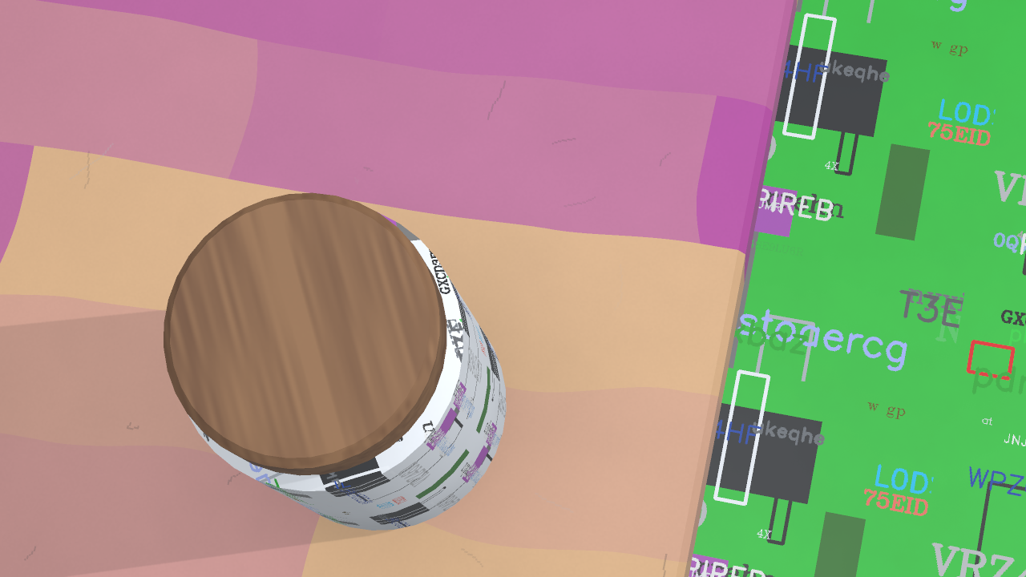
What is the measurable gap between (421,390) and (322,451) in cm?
2.4

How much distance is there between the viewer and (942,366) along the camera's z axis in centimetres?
147.9

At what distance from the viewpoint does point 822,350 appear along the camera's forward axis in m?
1.49

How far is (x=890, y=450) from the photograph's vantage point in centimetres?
147.1

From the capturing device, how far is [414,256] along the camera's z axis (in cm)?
44.8

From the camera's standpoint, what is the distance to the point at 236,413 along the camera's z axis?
444 millimetres

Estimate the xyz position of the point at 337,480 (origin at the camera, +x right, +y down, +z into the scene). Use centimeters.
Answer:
(-3.8, 4.2, 45.8)

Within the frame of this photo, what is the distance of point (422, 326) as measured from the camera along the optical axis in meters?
0.44

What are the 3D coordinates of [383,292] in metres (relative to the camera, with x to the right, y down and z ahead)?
(-0.028, 0.001, 0.447)

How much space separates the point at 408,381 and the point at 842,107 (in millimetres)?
1128

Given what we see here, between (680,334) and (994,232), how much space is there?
99.5 cm

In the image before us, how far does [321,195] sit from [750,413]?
3.478ft

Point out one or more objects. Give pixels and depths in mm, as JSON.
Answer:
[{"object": "jar", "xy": [334, 361], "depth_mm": 444}]

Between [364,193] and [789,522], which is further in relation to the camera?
[789,522]

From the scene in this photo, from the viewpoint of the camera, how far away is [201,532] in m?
0.55

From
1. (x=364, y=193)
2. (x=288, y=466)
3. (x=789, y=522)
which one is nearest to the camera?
(x=288, y=466)

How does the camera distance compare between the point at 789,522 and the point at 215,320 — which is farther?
the point at 789,522

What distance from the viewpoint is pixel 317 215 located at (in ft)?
1.48
